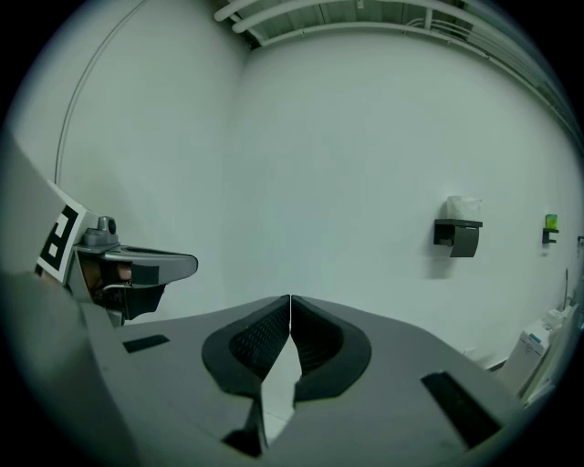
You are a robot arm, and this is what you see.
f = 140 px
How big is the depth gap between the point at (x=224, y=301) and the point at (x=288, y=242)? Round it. That's about 0.13 meters.
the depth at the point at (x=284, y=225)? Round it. About 0.60 meters from the camera.
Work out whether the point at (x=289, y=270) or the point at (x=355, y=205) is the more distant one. It would be the point at (x=289, y=270).
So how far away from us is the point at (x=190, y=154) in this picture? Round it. 0.50 meters.
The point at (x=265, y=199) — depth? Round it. Roughly 0.63 meters.
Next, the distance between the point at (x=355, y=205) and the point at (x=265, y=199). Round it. Best guess: 0.40 meters.
